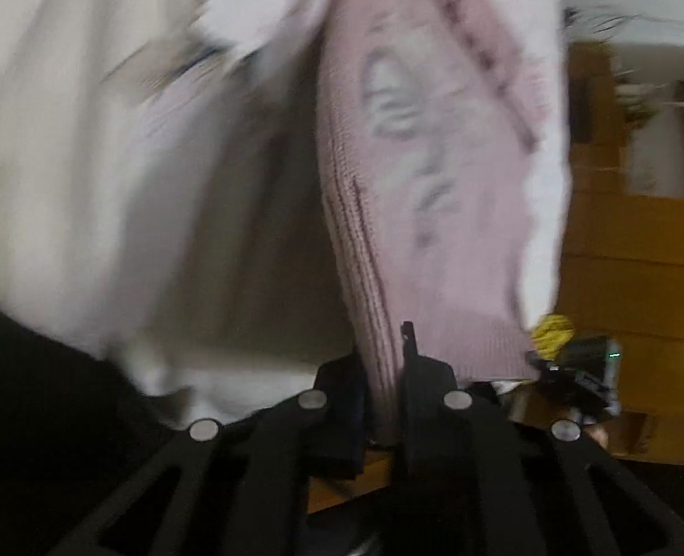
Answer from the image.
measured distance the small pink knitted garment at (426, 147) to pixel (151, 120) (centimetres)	19.2
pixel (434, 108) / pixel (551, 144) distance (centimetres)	57.1
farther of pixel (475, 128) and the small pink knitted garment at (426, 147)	pixel (475, 128)
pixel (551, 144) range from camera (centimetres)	62.9
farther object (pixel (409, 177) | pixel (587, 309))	pixel (587, 309)
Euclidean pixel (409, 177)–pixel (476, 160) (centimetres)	12.9
